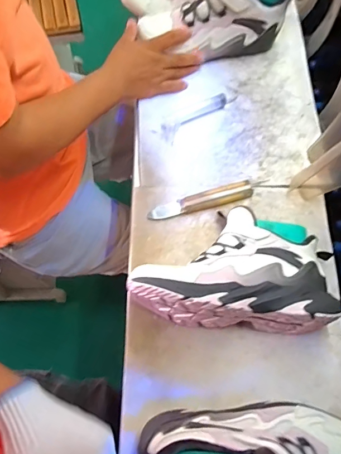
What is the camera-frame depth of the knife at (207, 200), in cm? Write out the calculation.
Edges: (148, 217), (253, 186)
Actual size parallel to the image plane ≈ 17.0 cm
Size in the image = √((253 − 148)² + (217 − 186)²) = 109 px
Focal length ≈ 370 px
Distance from the camera = focal length × actual size / size in the image = 370 × 17.0 / 109 = 57.7 cm
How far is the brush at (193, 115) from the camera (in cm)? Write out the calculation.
Edges: (162, 137), (225, 94)
Actual size parallel to the image plane ≈ 13.0 cm
Size in the image = √((225 − 162)² + (137 − 94)²) = 76 px
Distance from the camera = focal length × actual size / size in the image = 370 × 13.0 / 76 = 63.3 cm
